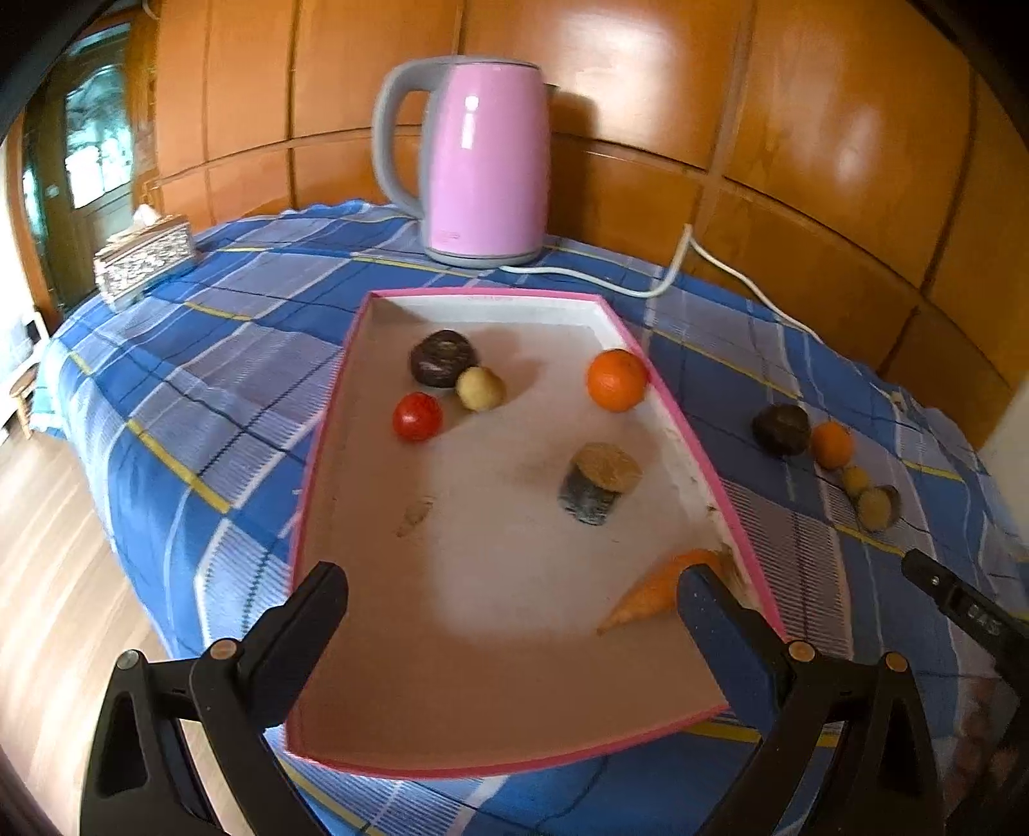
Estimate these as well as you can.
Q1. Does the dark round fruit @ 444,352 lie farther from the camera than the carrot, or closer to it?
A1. farther

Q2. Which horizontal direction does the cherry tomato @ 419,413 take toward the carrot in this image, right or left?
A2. right

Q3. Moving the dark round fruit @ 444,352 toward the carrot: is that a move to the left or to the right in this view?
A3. right

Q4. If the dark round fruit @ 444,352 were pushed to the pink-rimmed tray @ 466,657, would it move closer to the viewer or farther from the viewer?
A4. closer

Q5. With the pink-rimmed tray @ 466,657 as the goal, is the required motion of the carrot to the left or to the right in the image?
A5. left

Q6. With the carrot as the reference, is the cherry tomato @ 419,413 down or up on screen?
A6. up

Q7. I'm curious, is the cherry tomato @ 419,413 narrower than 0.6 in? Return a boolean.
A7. false

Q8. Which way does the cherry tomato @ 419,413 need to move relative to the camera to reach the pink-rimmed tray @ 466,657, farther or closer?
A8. closer

